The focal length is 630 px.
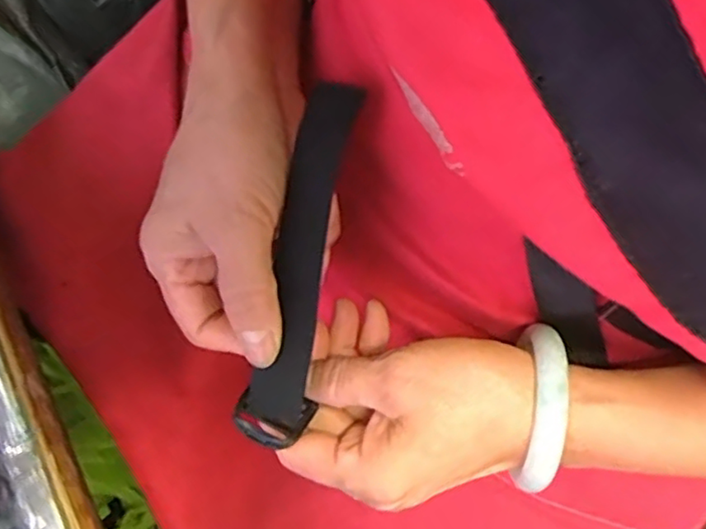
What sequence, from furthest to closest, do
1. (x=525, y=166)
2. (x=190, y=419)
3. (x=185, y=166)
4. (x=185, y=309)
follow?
1. (x=190, y=419)
2. (x=185, y=309)
3. (x=185, y=166)
4. (x=525, y=166)

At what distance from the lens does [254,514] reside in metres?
0.384

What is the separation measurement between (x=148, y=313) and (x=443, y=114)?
0.303 m

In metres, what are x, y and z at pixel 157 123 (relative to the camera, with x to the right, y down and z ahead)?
(-0.124, -0.090, 0.398)

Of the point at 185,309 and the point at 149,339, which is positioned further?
the point at 149,339

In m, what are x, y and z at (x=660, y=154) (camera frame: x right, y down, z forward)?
(0.086, -0.031, 0.177)

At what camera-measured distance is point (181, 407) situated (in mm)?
432

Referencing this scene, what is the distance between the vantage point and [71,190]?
0.426 meters

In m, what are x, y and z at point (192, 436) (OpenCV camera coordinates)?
(-0.108, 0.116, 0.423)

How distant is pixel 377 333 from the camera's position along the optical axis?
31.2 centimetres

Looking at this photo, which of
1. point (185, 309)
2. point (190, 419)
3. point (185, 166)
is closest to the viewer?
point (185, 166)

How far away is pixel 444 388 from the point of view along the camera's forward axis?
248mm

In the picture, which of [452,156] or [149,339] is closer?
[452,156]

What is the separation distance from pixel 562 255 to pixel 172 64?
0.896 ft

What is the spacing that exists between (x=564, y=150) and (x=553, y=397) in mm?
98

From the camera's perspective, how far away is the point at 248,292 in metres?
0.251

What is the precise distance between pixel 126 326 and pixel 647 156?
36.6 centimetres

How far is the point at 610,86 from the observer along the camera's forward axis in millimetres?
178

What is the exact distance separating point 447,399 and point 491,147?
101 millimetres

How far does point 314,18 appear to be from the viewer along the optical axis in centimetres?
29.0

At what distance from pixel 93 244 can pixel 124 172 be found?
5.7 centimetres

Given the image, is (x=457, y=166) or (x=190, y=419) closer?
(x=457, y=166)

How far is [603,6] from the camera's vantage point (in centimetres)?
16.8
